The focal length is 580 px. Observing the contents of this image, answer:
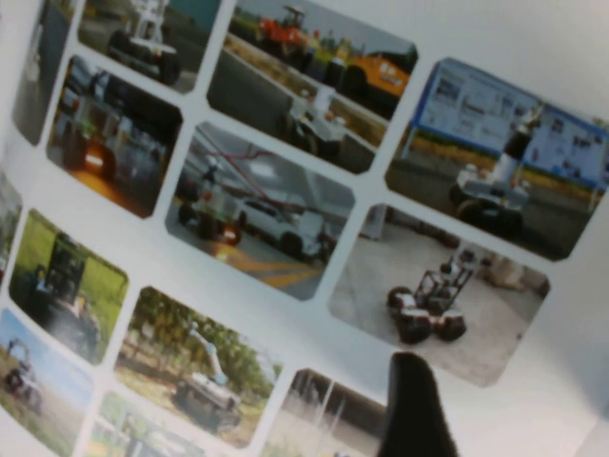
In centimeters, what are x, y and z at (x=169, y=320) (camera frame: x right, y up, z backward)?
(-3.3, -2.0, -14.4)

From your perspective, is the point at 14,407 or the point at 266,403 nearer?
the point at 266,403

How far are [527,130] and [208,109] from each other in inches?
2.74

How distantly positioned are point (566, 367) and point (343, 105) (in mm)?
73

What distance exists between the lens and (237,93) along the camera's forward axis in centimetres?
13.1

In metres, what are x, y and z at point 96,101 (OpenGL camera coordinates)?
(-0.052, 0.035, -0.147)

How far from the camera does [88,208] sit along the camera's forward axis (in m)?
0.150

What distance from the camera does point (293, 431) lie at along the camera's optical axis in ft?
0.457

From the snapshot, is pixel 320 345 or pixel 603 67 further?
pixel 320 345

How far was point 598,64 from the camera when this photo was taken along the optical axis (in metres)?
0.112

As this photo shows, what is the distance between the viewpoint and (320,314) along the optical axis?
13.3 cm

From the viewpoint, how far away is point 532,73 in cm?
11.5

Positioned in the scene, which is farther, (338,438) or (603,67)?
(338,438)

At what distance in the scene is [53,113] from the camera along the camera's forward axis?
0.510 ft

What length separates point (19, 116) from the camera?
167 mm

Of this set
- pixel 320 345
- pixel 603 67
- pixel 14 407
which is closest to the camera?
pixel 603 67

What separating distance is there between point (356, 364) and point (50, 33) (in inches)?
4.68

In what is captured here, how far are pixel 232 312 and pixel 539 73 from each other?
84mm

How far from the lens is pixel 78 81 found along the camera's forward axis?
150 mm

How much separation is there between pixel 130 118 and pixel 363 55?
0.193ft

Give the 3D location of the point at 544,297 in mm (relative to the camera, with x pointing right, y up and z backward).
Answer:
(51, -12, -122)

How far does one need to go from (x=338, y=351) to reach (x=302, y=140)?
49 millimetres

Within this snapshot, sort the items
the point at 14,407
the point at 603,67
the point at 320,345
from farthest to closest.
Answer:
1. the point at 14,407
2. the point at 320,345
3. the point at 603,67
